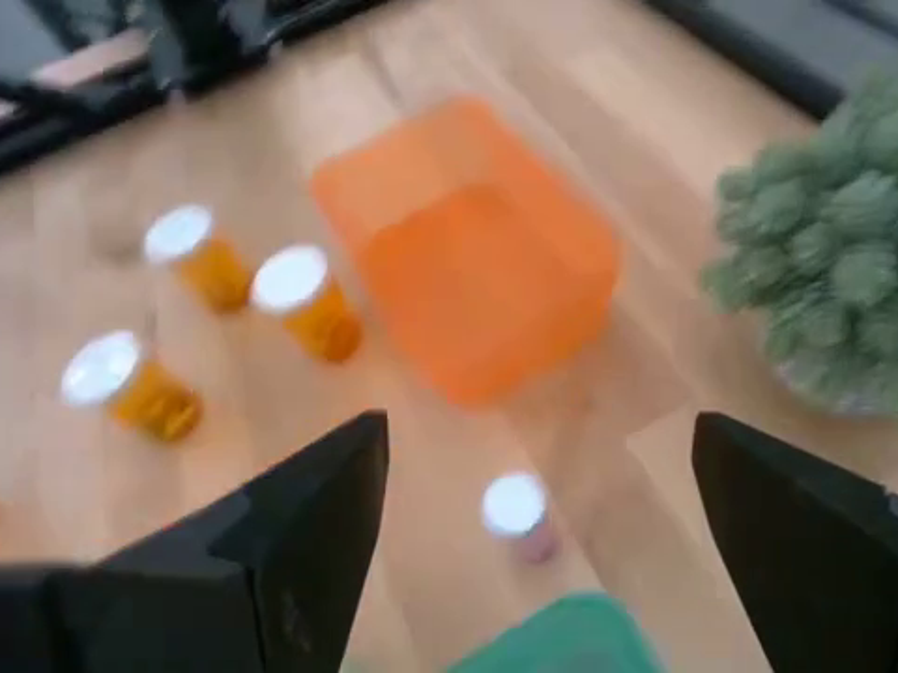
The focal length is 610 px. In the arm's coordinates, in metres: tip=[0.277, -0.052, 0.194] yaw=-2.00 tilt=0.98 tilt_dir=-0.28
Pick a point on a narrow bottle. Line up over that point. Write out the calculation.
Narrow bottle: pixel (509, 507)
Spot straight below the gripper: (603, 604)
Offset right in the image ≈ -0.035 m
Offset up in the image ≈ 0.039 m
Image right, in the arm's axes = (cos(yaw), sin(yaw)) = (cos(-2.00), sin(-2.00)) = (-0.416, -0.909)
Image up, in the arm's axes = (-sin(yaw), cos(yaw)) = (0.909, -0.416)
Move = offset right · image right + offset up · image up = -0.035 · (-0.416, -0.909) + 0.039 · (0.909, -0.416) = (0.050, 0.016) m
Target = tip + move = (0.277, -0.052) + (0.050, 0.016) = (0.327, -0.036) m
Distance to move = √(0.050² + 0.016²) = 0.052 m
Already lined up (within 0.02 m)? 0.052 ≥ 0.02, so no
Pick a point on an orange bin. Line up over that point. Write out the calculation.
Orange bin: pixel (464, 243)
Spot straight below the gripper: (603, 604)
Offset right in the image ≈ -0.075 m
Offset up in the image ≈ 0.250 m
Image right, in the arm's axes = (cos(yaw), sin(yaw)) = (cos(-2.00), sin(-2.00)) = (-0.416, -0.909)
Image up, in the arm's axes = (-sin(yaw), cos(yaw)) = (0.909, -0.416)
Move = offset right · image right + offset up · image up = -0.075 · (-0.416, -0.909) + 0.250 · (0.909, -0.416) = (0.258, -0.036) m
Target = tip + move = (0.277, -0.052) + (0.258, -0.036) = (0.535, -0.088) m
Distance to move = √(0.258² + (-0.036)²) = 0.260 m
Already lined up (within 0.02 m)? 0.260 ≥ 0.02, so no
